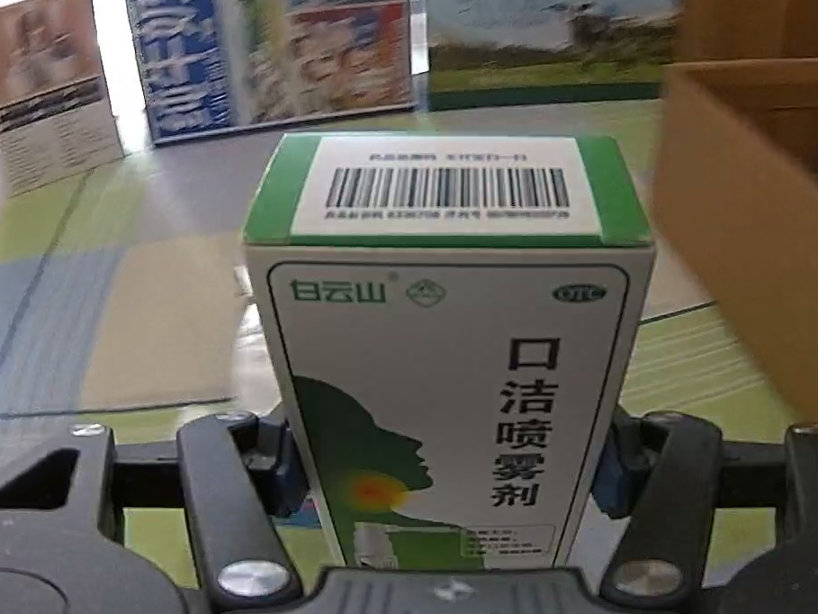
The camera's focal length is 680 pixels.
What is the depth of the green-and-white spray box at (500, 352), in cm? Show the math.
Physical size ~ 5.1 cm
Endpoints: (268, 349), (631, 354)
Apparent size = sqrt((631 - 268)**2 + (354 - 349)**2) = 363 px
Depth = focal length * physical size / apparent size = 680 * 5.1 / 363 = 9.6 cm
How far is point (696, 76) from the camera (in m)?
0.429
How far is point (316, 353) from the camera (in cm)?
9.2
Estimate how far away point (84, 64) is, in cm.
52.7
